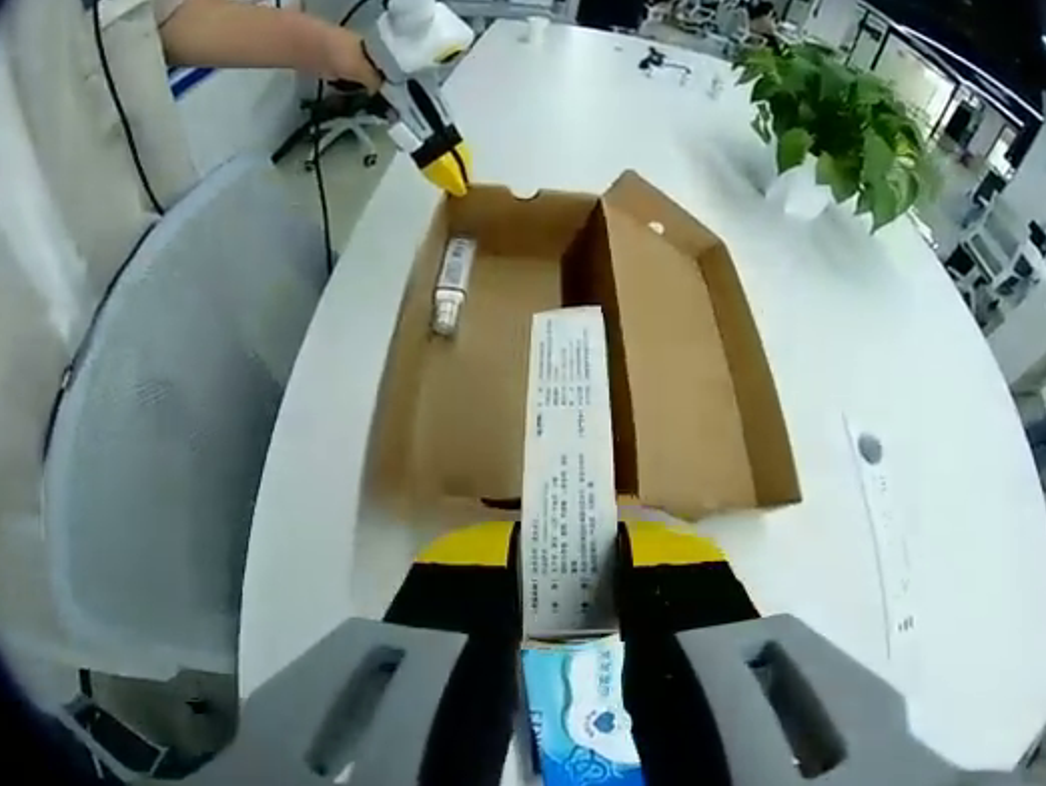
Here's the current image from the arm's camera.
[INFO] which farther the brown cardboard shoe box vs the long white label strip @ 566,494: brown cardboard shoe box
